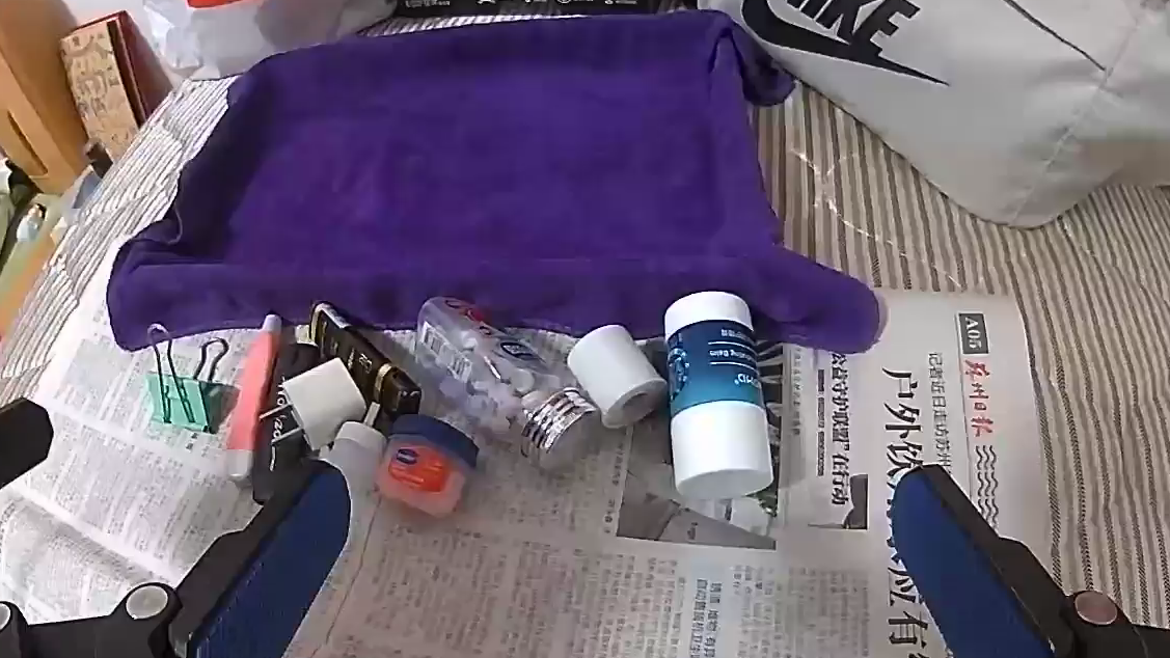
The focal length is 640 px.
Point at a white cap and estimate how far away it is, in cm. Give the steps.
Pixel: (615, 369)
Endpoints: (588, 334), (643, 417)
Size in pixels = sqrt((643 - 588)^2 + (417 - 334)^2) = 100 px
Actual size: about 3.9 cm
Distance from the camera = focal length * actual size / size in pixels = 640 * 3.9 / 100 = 25.0 cm
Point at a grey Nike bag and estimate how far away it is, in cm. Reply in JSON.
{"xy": [991, 16], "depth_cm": 24.2}
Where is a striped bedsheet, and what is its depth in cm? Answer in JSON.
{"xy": [1160, 365], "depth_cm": 24.3}
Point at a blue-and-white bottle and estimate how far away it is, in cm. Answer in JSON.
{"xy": [710, 398], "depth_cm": 22.2}
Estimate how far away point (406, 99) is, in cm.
39.5
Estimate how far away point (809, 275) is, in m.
0.249
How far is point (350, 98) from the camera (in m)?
0.398
